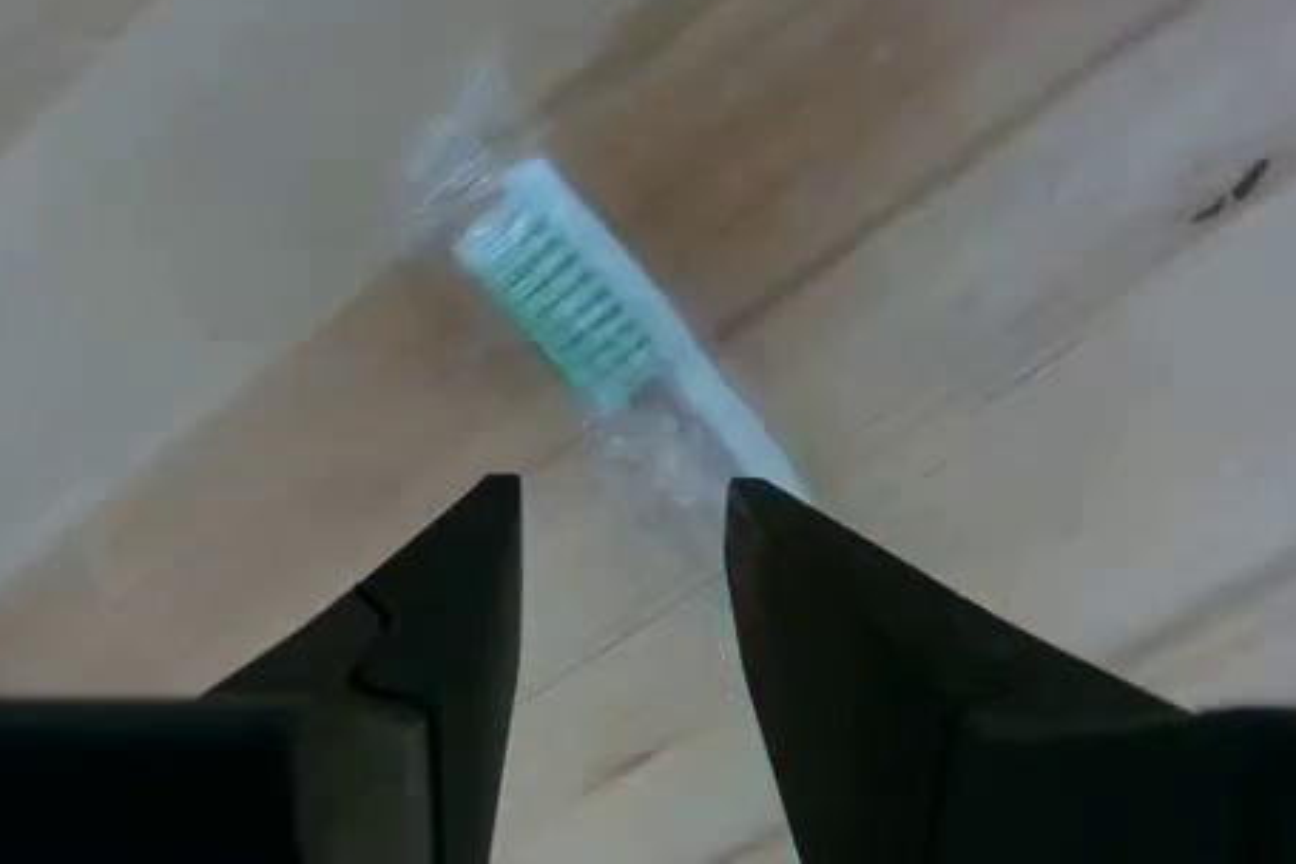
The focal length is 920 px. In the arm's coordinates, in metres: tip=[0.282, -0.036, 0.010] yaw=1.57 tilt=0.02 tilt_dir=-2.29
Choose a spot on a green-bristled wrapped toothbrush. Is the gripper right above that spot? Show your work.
Green-bristled wrapped toothbrush: pixel (581, 325)
Where the gripper would land: (615, 438)
Offset right in the picture ≈ -0.005 m
Offset up in the picture ≈ 0.017 m
Picture right, in the arm's axes = (cos(yaw), sin(yaw)) = (cos(1.57), sin(1.57)) = (0.001, 1.000)
Picture up, in the arm's axes = (-sin(yaw), cos(yaw)) = (-1.000, 0.001)
Move = offset right × picture right + offset up × picture up = -0.005 × (0.001, 1.000) + 0.017 × (-1.000, 0.001) = (-0.017, -0.005) m
New position = tip + move = (0.282, -0.036) + (-0.017, -0.005) = (0.265, -0.041) m
Length of the move = √((-0.017)² + (-0.005)²) = 0.018 m
Lined up (within 0.02 m)? 0.018 < 0.02, so yes
